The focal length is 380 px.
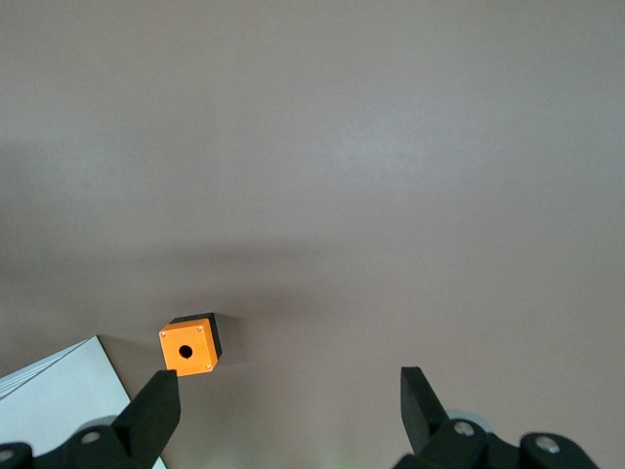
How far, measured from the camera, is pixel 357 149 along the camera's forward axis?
2.002 ft

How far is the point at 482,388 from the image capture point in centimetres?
65.8

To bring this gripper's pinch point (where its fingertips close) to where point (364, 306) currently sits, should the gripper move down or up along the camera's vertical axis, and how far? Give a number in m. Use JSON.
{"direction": "down", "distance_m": 0.060}

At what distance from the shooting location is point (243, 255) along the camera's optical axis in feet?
2.09

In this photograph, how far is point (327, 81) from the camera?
59.7 cm

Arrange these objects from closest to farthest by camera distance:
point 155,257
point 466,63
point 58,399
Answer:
1. point 58,399
2. point 466,63
3. point 155,257

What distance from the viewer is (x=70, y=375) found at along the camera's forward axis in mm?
566

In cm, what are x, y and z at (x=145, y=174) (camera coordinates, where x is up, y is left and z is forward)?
(10.2, 28.0, 62.3)

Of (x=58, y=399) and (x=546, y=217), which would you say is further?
(x=546, y=217)

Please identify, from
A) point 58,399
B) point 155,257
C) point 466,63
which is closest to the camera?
point 58,399

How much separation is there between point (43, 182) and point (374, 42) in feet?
1.93

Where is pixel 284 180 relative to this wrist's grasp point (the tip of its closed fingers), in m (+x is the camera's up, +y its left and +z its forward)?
(0.151, 0.039, 0.455)

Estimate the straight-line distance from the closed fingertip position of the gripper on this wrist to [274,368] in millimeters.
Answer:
531

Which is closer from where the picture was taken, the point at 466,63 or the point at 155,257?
the point at 466,63

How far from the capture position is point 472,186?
0.61 m

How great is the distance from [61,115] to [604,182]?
0.89m

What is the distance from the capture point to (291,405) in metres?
0.67

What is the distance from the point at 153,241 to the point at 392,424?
20.69 inches

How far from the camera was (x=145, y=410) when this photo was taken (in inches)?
4.71

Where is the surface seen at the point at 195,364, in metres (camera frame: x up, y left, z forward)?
(-0.205, 0.189, 0.598)

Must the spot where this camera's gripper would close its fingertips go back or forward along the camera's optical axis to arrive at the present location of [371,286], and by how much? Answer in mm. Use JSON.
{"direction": "forward", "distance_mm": 475}

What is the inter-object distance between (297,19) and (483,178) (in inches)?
15.33

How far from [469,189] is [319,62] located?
315 mm

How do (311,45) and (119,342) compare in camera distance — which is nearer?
(311,45)

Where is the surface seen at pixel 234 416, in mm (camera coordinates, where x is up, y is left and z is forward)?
(-325, 144, 676)

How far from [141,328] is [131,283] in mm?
81

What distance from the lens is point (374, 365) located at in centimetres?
65.7
